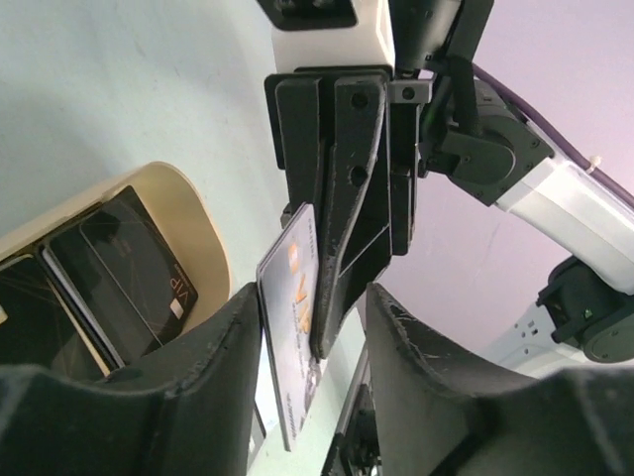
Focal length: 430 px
### Reading the image from its right edge, does the black credit card at (5, 322) come later than the grey card at (288, 268)?
a) yes
b) no
a) yes

### Which way, right or left, should the view swing so the shot moves off the grey card at (288, 268) and onto the black credit card at (5, 322)?
a) right
b) left
b) left

